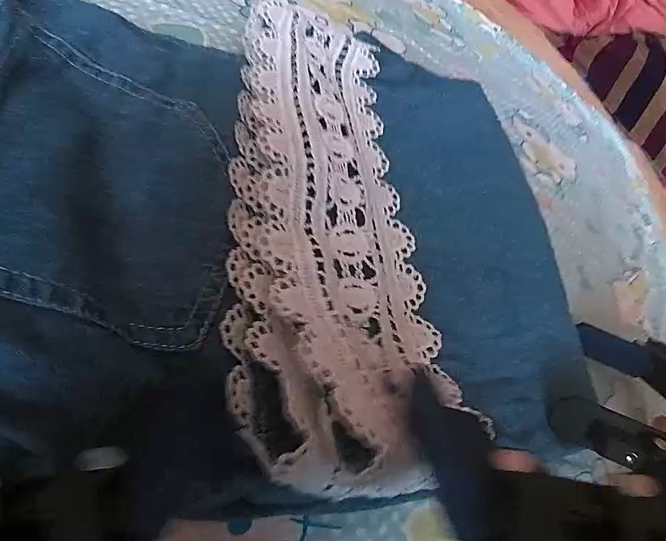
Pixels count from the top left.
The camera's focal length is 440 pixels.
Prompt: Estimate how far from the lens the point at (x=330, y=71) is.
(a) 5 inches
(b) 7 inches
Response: (b) 7 inches

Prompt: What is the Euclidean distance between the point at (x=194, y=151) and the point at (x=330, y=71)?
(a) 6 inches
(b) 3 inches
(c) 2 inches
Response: (b) 3 inches

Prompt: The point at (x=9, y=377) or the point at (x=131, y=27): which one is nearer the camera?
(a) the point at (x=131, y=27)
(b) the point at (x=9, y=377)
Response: (b) the point at (x=9, y=377)

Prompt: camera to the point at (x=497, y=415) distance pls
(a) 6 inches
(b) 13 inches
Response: (a) 6 inches

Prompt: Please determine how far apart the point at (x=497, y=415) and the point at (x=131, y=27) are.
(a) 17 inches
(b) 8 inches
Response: (b) 8 inches

